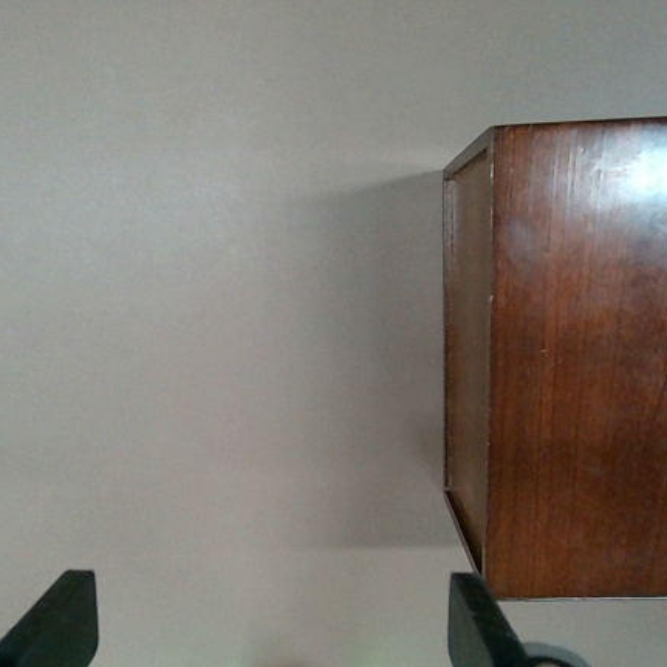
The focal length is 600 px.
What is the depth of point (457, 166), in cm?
52.4
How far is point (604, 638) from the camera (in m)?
0.690
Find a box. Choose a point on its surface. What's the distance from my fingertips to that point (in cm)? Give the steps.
Where the fingertips would meet: at (272, 605), depth ≈ 16.4 cm
Box: at (629, 355), depth ≈ 41.6 cm
Ahead = object depth - fingertip depth = 41.6 - 16.4 = 25.2 cm
Right of the fingertips ≈ 23.3 cm
Down from the fingertips ≈ -7.8 cm
Total distance = √(ahead² + right² + down²) = √(25.2² + 23.3² + (-7.8)²) = 35.2 cm
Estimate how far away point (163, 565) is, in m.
0.708
